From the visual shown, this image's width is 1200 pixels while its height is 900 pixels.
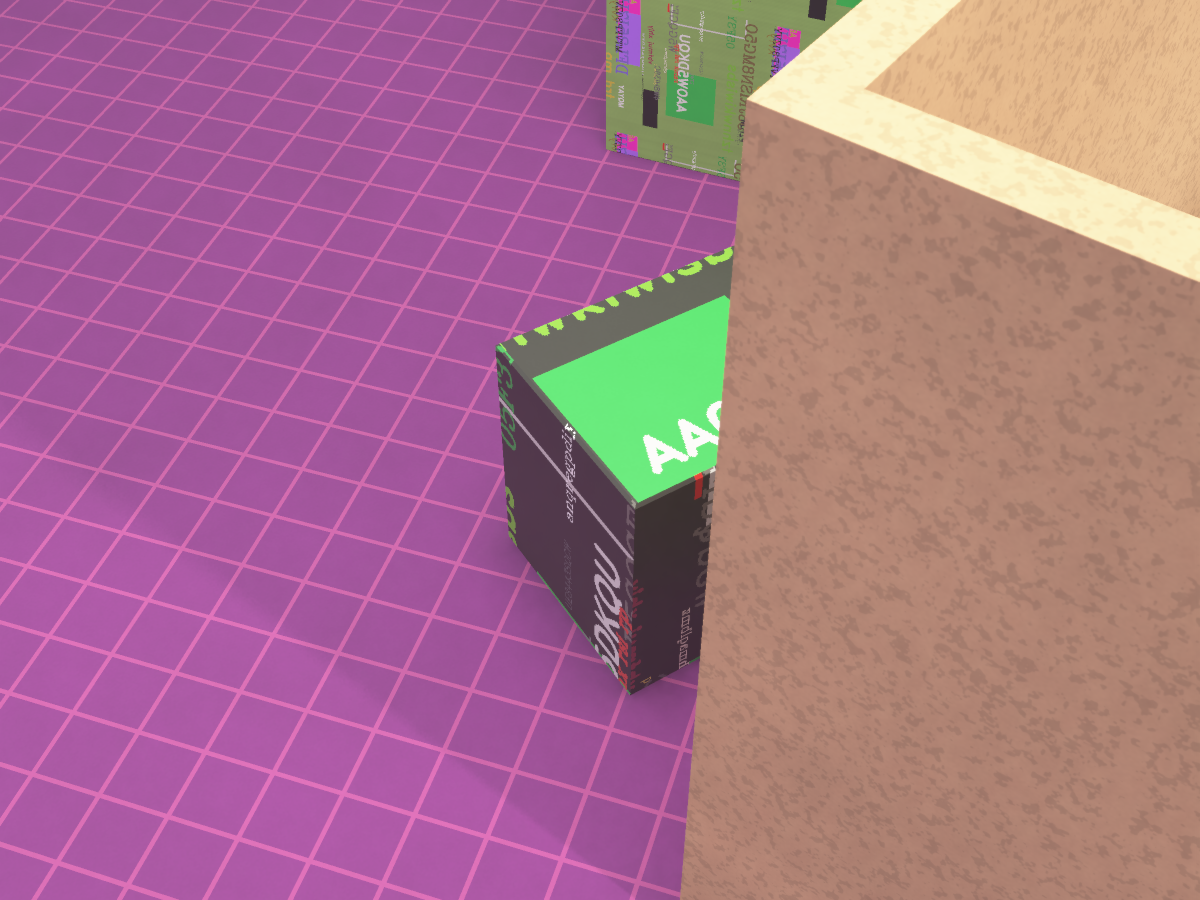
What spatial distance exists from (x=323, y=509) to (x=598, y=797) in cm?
12.0

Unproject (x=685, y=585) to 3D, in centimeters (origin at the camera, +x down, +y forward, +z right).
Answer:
(3.3, 35.9, 2.1)

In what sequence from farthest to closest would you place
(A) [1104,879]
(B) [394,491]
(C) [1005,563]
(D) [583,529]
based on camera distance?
(B) [394,491]
(D) [583,529]
(A) [1104,879]
(C) [1005,563]

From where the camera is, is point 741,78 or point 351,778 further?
point 741,78

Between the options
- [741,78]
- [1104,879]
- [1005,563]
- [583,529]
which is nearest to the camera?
[1005,563]

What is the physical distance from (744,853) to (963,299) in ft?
0.507

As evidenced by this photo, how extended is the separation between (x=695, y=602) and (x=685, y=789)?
4.5 centimetres

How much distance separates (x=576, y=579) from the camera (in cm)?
37.9

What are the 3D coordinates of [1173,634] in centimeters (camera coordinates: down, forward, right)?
(2.3, 18.6, 7.1)

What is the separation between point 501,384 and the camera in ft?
1.211

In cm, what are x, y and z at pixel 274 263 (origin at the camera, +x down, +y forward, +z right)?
(-6.2, 49.5, -10.8)

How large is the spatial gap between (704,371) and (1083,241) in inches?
7.75

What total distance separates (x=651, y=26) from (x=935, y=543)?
0.330 m

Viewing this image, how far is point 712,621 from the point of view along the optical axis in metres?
0.249

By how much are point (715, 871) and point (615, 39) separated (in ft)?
0.982

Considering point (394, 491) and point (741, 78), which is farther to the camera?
point (741, 78)

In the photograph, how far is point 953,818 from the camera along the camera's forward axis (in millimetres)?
241

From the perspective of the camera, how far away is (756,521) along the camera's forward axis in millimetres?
225

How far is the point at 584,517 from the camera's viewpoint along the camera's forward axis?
0.355 m

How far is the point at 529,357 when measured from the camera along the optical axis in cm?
35.7

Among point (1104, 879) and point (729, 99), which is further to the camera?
point (729, 99)

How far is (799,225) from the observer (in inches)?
7.20

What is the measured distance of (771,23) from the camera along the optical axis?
0.476 meters
